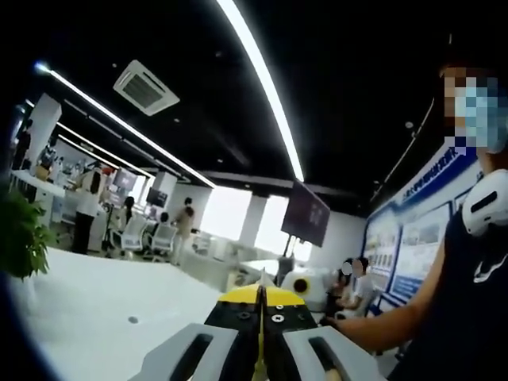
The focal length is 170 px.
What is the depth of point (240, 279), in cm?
235.8
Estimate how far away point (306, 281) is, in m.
0.225
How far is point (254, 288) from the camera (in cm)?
9.7
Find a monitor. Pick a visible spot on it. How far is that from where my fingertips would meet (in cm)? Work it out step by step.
Where the fingertips would meet: at (259, 272), depth ≈ 12.4 cm
Monitor: at (307, 214), depth ≈ 115.0 cm
Ahead = object depth − fingertip depth = 115.0 − 12.4 = 102.6 cm
Right of the fingertips ≈ 31.8 cm
Down from the fingertips ≈ 0.2 cm
Total distance = √(ahead² + right² + down²) = √(102.6² + 31.8² + 0.2²) = 107.4 cm
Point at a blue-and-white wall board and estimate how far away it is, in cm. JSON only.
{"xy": [405, 232], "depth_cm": 171.6}
